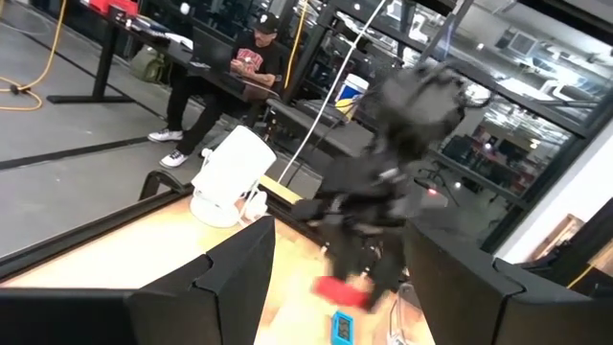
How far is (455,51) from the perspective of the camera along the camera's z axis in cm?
337.0

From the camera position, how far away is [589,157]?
2974mm

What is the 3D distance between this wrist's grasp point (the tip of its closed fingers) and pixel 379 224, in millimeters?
191

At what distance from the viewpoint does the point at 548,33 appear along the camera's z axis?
10.093ft

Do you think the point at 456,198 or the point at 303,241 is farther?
the point at 456,198

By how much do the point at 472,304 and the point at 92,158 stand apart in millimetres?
2406

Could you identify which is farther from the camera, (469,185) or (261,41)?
(469,185)

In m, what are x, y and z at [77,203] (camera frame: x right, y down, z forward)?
(-1.222, 0.146, 1.615)

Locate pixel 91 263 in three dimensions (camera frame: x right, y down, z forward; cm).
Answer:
(-30.1, 12.1, 42.4)

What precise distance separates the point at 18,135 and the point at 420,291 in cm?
253.1

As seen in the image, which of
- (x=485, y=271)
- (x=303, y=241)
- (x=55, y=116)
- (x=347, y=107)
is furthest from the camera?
(x=55, y=116)

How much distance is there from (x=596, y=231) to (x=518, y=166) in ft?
10.70

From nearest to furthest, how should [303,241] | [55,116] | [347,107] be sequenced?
[303,241]
[347,107]
[55,116]

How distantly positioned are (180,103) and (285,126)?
165.6cm

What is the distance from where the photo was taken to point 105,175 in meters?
1.90

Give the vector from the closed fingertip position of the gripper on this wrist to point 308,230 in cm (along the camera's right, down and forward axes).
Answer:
(-1.1, 11.4, 64.6)

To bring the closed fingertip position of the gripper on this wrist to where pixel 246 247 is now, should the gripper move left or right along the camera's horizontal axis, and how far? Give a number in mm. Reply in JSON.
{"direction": "left", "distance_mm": 26}

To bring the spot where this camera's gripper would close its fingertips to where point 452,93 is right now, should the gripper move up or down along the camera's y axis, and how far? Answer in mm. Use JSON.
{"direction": "up", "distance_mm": 98}

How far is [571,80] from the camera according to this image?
3.10 m

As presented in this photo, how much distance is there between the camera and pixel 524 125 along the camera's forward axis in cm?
325.9

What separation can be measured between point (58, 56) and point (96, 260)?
3.70 meters

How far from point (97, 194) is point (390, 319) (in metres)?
1.77

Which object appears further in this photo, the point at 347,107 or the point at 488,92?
the point at 488,92

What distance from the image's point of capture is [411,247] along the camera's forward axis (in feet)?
0.32

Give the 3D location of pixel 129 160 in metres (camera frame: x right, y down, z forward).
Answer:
(-1.256, -0.107, 2.155)

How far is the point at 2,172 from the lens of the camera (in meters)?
1.57

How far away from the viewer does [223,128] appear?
302.5cm
